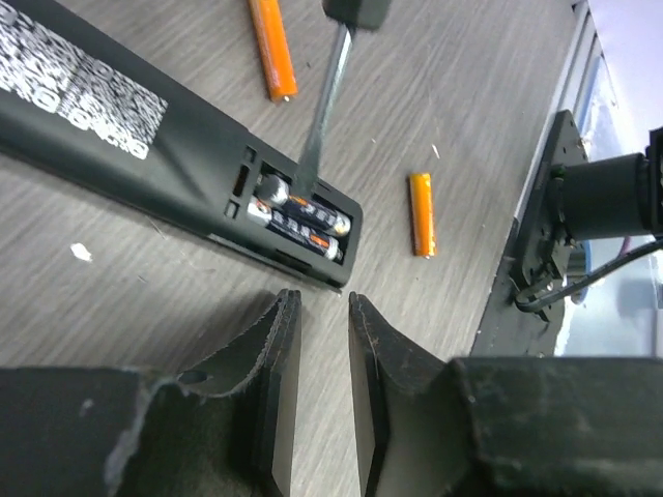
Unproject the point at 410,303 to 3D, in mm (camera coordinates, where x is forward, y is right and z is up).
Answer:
(207, 40, -27)

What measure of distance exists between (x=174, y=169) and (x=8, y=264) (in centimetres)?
4.7

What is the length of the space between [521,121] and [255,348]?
0.314m

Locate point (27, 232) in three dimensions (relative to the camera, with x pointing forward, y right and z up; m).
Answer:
(0.102, -0.077, 0.005)

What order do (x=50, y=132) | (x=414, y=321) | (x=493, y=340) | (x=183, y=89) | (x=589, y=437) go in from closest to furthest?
(x=589, y=437) → (x=50, y=132) → (x=183, y=89) → (x=414, y=321) → (x=493, y=340)

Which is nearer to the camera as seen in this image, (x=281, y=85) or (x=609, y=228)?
(x=281, y=85)

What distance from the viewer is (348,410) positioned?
0.172 m

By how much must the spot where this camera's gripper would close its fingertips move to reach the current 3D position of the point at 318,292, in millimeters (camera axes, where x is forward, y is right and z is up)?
(16, -2, 1)

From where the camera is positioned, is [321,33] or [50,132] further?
[321,33]

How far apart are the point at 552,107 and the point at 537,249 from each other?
0.166 m

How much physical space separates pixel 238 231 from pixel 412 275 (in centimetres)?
10.8

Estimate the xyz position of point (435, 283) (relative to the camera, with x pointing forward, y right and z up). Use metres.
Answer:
(0.223, 0.056, -0.018)

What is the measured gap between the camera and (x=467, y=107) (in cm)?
26.4

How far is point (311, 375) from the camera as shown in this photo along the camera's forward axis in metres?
0.160

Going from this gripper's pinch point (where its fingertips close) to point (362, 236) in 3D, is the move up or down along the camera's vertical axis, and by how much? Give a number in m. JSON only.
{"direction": "up", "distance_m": 0.025}

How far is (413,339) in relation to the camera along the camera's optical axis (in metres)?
0.206

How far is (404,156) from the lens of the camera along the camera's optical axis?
213 millimetres

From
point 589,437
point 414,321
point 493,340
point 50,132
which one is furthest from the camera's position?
point 493,340

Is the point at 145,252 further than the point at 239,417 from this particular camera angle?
Yes

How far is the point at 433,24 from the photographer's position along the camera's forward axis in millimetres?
242

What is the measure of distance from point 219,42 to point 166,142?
0.052 meters

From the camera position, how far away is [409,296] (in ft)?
0.678

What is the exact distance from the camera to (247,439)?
0.054 metres

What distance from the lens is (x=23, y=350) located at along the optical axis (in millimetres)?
99

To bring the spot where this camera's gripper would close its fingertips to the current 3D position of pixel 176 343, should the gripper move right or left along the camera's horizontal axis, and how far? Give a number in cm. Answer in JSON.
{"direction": "left", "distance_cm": 4.5}

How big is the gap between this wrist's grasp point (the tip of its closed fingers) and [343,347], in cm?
3.4

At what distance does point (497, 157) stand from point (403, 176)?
0.380ft
